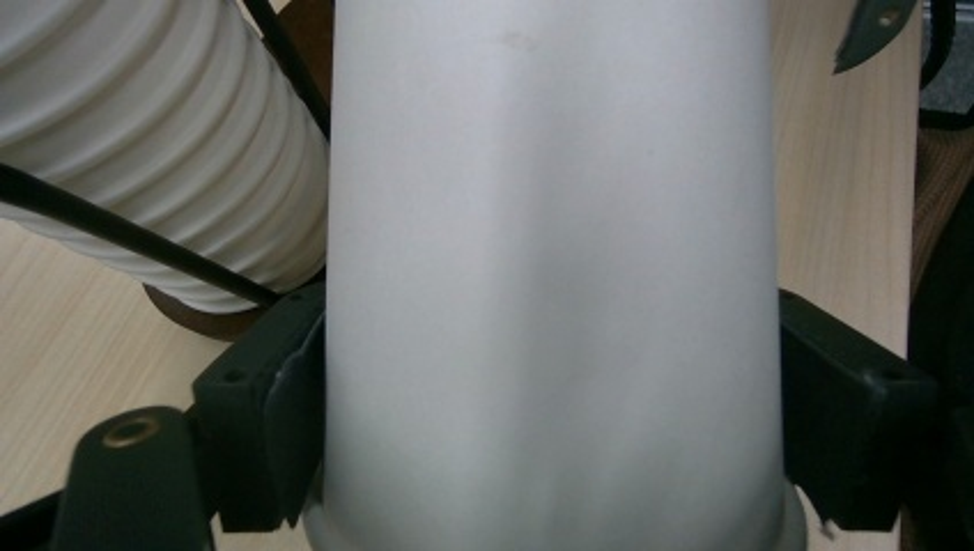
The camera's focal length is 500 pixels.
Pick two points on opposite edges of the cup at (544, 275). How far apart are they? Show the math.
Physical size ≈ 6.0 cm
Endpoints: (329, 275), (775, 275)
Apparent size = 775 - 329 = 446 px
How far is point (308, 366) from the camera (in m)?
0.073
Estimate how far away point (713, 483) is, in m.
0.061
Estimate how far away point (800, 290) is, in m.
0.183
